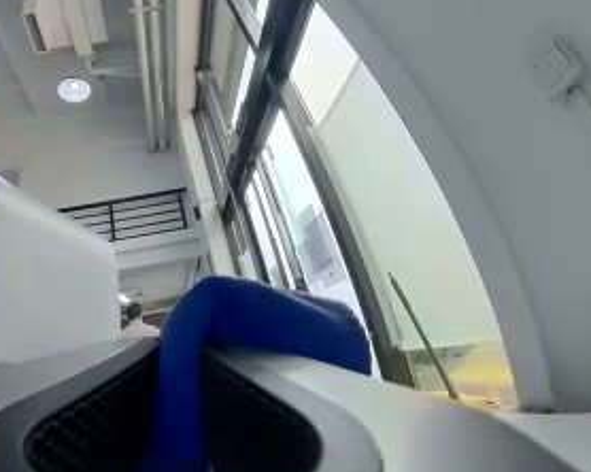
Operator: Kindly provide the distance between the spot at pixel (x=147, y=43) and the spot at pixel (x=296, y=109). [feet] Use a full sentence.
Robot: The straight-line distance between the spot at pixel (x=147, y=43) and the spot at pixel (x=296, y=109) is 10.4 ft.
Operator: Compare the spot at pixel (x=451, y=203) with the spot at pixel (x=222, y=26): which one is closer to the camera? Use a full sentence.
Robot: In this photo, of the spot at pixel (x=451, y=203) and the spot at pixel (x=222, y=26), the one closer to the camera is the spot at pixel (x=451, y=203).
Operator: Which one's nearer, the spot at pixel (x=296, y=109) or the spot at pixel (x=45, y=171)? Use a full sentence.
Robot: Comparing the spot at pixel (x=296, y=109) with the spot at pixel (x=45, y=171), the nearer to the camera is the spot at pixel (x=296, y=109).
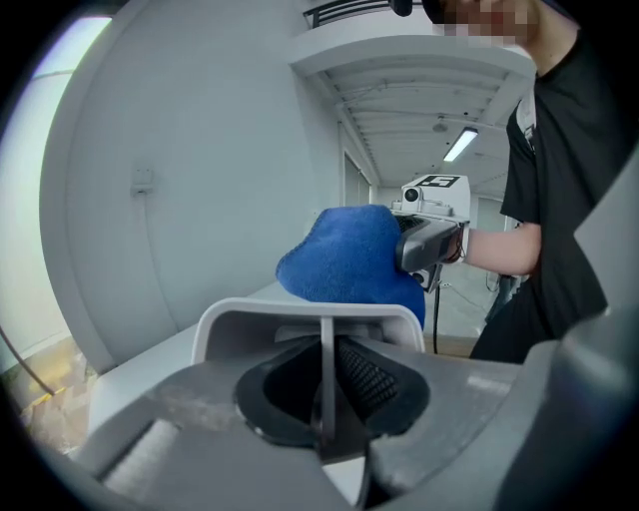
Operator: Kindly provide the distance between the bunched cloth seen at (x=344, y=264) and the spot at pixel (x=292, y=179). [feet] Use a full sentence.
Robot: The straight-line distance between the bunched cloth seen at (x=344, y=264) and the spot at pixel (x=292, y=179) is 3.6 ft.
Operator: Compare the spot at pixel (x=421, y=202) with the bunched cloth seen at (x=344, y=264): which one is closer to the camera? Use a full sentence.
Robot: In this photo, of the spot at pixel (x=421, y=202) and the bunched cloth seen at (x=344, y=264), the one closer to the camera is the bunched cloth seen at (x=344, y=264).
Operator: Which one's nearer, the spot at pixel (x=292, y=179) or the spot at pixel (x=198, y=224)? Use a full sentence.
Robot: Comparing the spot at pixel (x=292, y=179) with the spot at pixel (x=198, y=224), the nearer to the camera is the spot at pixel (x=198, y=224).
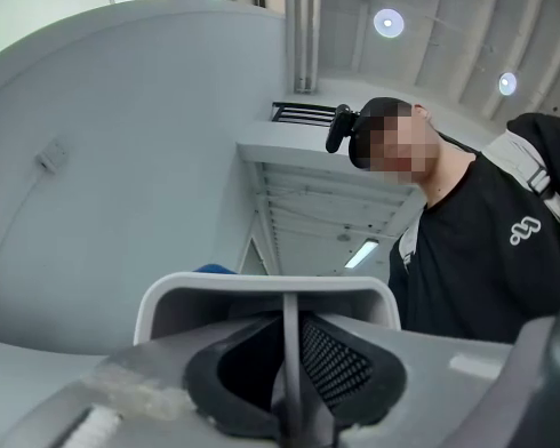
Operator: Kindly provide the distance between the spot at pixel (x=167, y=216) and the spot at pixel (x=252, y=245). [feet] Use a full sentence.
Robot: The straight-line distance between the spot at pixel (x=167, y=216) and the spot at pixel (x=252, y=245) is 7.2 ft.
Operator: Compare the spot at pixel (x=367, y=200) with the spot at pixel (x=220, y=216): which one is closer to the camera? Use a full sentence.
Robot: In this photo, of the spot at pixel (x=367, y=200) and the spot at pixel (x=220, y=216), the one closer to the camera is the spot at pixel (x=220, y=216).
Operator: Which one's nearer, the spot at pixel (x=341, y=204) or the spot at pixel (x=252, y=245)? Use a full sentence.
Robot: Comparing the spot at pixel (x=341, y=204) with the spot at pixel (x=252, y=245), the nearer to the camera is the spot at pixel (x=341, y=204).
